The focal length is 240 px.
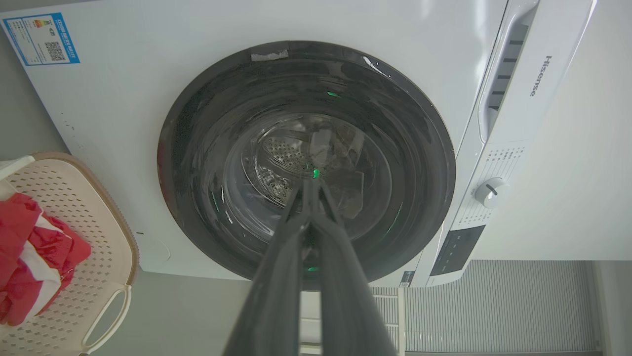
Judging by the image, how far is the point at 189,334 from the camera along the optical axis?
858mm

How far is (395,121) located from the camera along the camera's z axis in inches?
13.95

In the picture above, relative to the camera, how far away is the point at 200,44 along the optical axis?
0.342 meters

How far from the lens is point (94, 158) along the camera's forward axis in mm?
469

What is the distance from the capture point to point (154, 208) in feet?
1.703

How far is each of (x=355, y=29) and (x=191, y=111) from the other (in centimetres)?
26.0

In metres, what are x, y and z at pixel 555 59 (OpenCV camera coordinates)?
(0.361, -0.167, 0.344)

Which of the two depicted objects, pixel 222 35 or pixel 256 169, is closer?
pixel 222 35

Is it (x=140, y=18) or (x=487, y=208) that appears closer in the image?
(x=140, y=18)

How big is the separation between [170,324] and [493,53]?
1091 millimetres

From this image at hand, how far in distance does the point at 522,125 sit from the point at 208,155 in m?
0.541

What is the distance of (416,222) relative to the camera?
17.32 inches

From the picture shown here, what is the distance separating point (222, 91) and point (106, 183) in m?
0.375

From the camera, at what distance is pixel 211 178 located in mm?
439

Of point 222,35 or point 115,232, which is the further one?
point 115,232

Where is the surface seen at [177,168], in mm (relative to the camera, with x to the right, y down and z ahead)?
(-236, -3, 414)

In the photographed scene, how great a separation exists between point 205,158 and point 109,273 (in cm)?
32.3

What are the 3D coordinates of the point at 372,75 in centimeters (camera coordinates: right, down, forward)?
(7.4, -12.3, 31.7)

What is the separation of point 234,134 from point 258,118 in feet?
0.168

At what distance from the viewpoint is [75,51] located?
364 mm

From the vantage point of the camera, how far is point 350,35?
31.7cm
